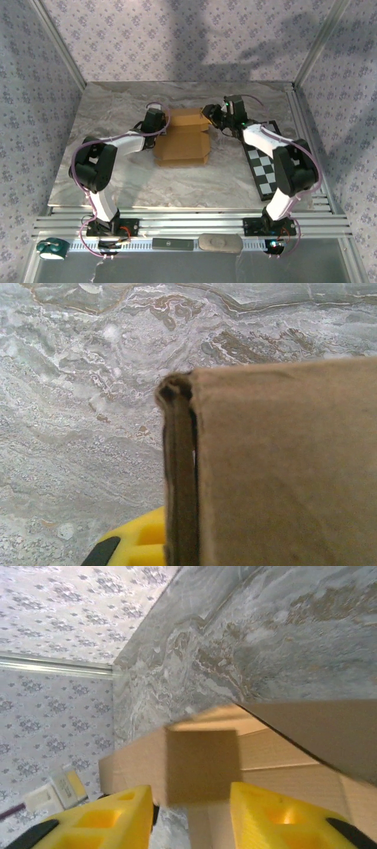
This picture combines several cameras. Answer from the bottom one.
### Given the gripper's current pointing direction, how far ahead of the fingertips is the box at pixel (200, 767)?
0.7 inches

